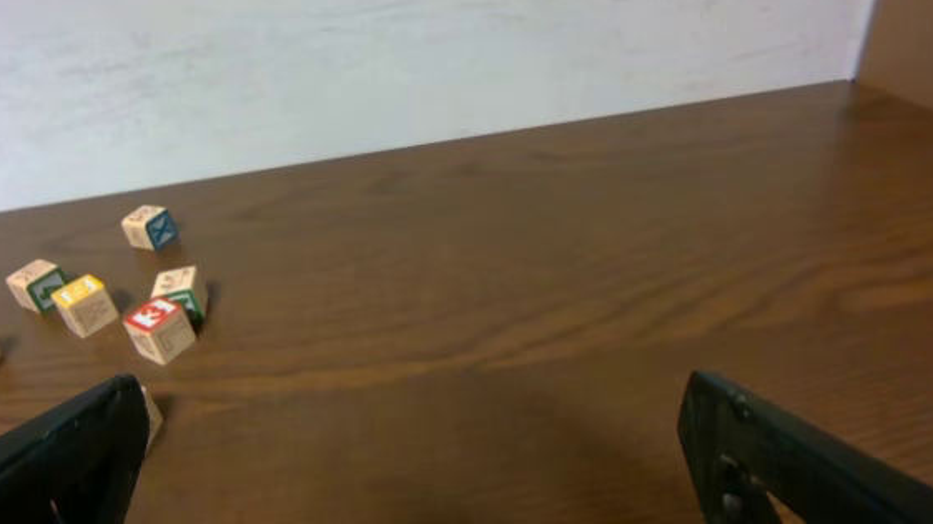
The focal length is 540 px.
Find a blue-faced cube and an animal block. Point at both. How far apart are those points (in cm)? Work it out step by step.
Blue-faced cube: pixel (150, 230), depth ≈ 47.9 cm
Animal block: pixel (180, 285), depth ≈ 38.2 cm
Offset across the image ≈ 7.6 cm
Depth offset = 47.9 - 38.2 = 9.7 cm
Total distance = √(offset across the image² + depth offset²) = √(7.6² + 9.7²) = 12.3 cm
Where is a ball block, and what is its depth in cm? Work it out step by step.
Pixel: (162, 333)
Edges: (142, 304), (177, 353)
Apparent size = √((177 - 142)² + (353 - 304)²) = 60 px
True size ≈ 4.0 cm
Depth = focal length · true size / apparent size = 540 · 4.0 / 60 = 36.0 cm
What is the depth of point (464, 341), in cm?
34.3
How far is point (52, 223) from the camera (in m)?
0.568
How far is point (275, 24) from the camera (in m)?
0.528
